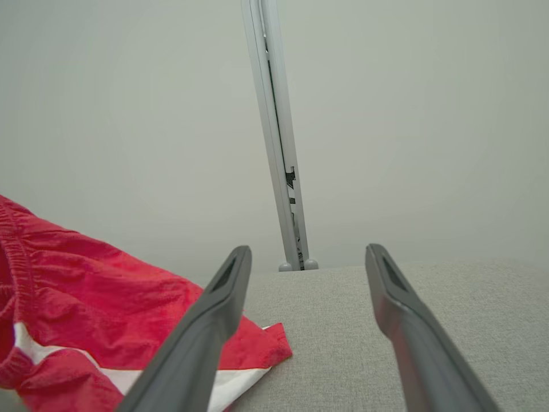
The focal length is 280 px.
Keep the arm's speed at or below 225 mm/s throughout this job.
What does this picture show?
A gripper's two grey fingers reach over a pale grey surface, with a red and white piece of clothing at the left and a metal post against a plain wall behind.
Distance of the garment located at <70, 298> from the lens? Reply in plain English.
Roughly 9.9 in from the viewpoint.
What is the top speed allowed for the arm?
The arm may move at up to 225 mm/s.
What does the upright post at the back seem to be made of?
Metal, probably aluminium.
